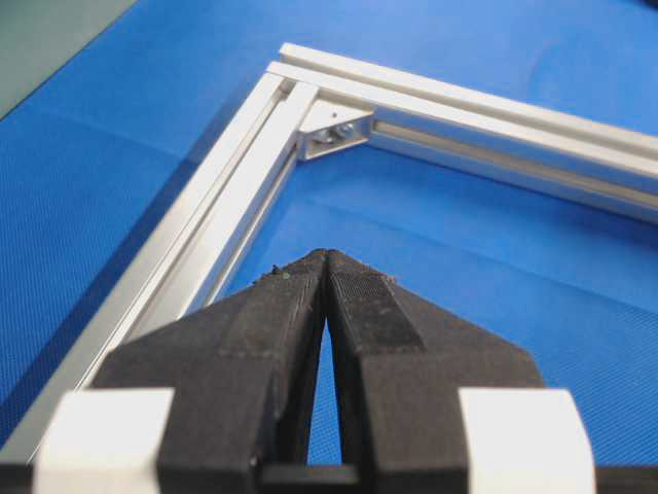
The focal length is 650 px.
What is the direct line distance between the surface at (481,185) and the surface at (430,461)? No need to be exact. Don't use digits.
Twenty-seven centimetres

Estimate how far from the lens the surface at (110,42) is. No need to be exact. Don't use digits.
Thirty-eight centimetres

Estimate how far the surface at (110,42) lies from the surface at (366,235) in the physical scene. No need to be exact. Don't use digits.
Twenty centimetres

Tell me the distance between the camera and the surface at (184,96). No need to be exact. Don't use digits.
Thirty-five centimetres

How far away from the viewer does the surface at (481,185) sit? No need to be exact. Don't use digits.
Thirty-two centimetres

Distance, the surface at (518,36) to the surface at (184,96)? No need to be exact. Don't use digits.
Twenty-two centimetres

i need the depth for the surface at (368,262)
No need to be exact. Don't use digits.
Twenty-eight centimetres

